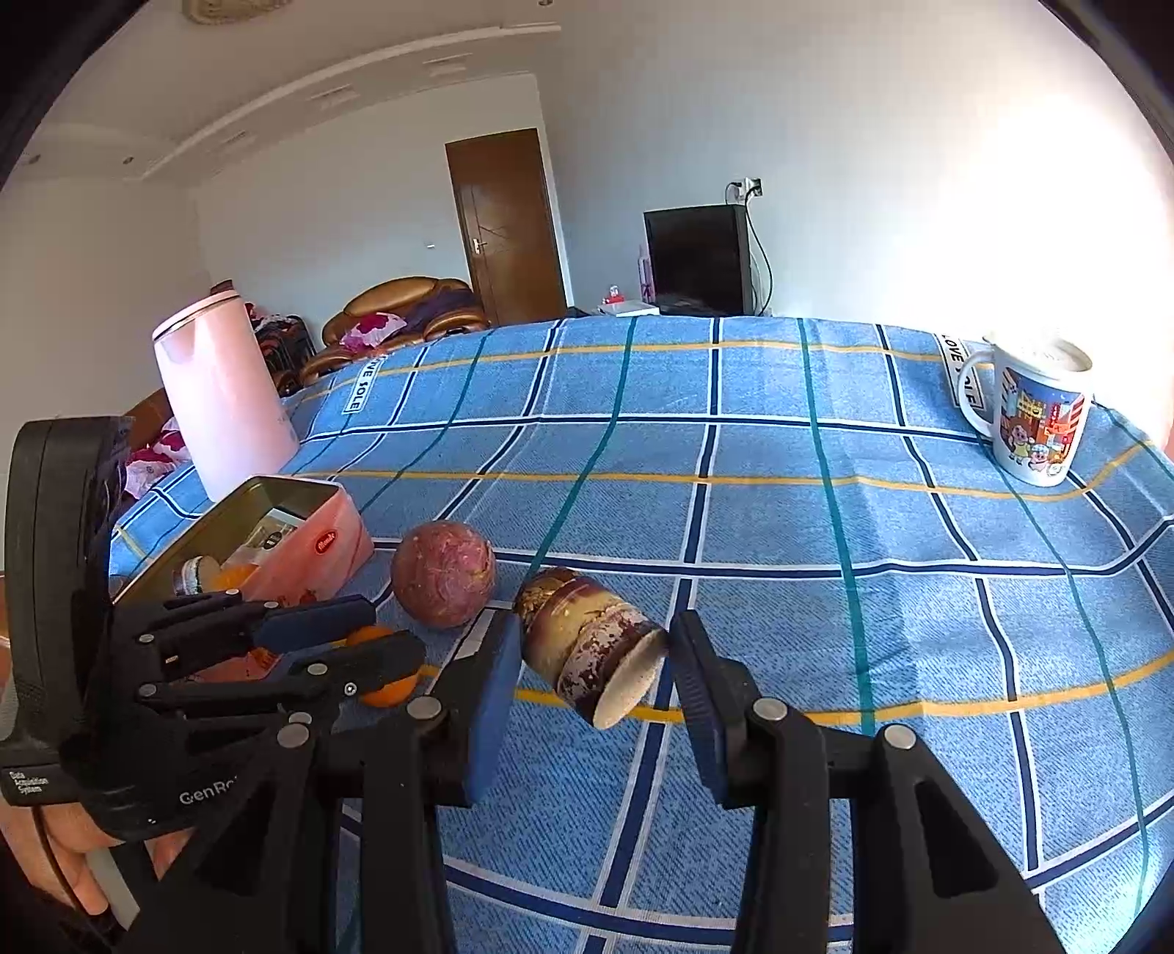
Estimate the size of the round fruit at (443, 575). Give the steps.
Actual size ≈ 4.8 cm
Opposite edges: (443, 520), (443, 629)
Size in pixels = 629 − 520 = 109 px
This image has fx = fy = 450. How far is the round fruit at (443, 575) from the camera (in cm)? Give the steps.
Depth = focal length × actual size ÷ size in pixels = 450 × 4.8 ÷ 109 = 19.8 cm
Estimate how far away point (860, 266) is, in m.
1.01
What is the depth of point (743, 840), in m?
0.11
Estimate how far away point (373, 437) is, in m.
0.41
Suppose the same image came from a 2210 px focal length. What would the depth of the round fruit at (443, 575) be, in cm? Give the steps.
Depth = focal length × actual size ÷ size in pixels = 2210 × 4.8 ÷ 109 = 97.3 cm
